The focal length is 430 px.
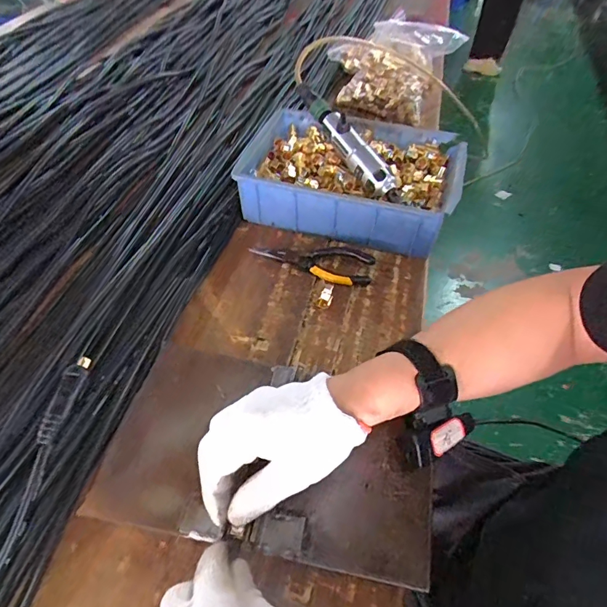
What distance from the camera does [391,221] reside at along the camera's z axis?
0.560 metres

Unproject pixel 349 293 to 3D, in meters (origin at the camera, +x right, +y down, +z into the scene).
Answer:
(0.059, -0.013, 0.552)

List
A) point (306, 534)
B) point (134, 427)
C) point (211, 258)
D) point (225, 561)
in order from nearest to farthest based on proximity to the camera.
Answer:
point (225, 561) < point (306, 534) < point (134, 427) < point (211, 258)

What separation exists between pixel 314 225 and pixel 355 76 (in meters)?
0.433

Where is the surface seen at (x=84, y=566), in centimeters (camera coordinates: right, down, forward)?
(-18.3, 21.9, 36.0)

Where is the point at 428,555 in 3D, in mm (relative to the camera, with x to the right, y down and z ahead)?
(101, 205, 350)

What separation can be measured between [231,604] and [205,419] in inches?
6.74

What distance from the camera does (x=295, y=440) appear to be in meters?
0.337

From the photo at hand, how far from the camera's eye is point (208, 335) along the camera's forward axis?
509mm

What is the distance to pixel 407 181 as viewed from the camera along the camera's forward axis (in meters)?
0.628

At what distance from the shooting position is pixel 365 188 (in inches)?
23.12

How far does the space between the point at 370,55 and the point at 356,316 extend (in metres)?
0.553

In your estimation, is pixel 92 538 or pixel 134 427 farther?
pixel 134 427

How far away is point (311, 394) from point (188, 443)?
0.148m

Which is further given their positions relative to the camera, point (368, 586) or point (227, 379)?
point (227, 379)

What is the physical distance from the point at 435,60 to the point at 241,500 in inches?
34.86

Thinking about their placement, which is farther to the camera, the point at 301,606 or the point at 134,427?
the point at 134,427

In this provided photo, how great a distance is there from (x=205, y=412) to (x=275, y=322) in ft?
0.462

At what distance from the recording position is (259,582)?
0.348 m

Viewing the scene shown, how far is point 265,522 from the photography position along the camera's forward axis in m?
0.361

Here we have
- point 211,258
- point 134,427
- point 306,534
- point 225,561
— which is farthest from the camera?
point 211,258

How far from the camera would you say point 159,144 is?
2.450 ft

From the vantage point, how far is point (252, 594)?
307mm
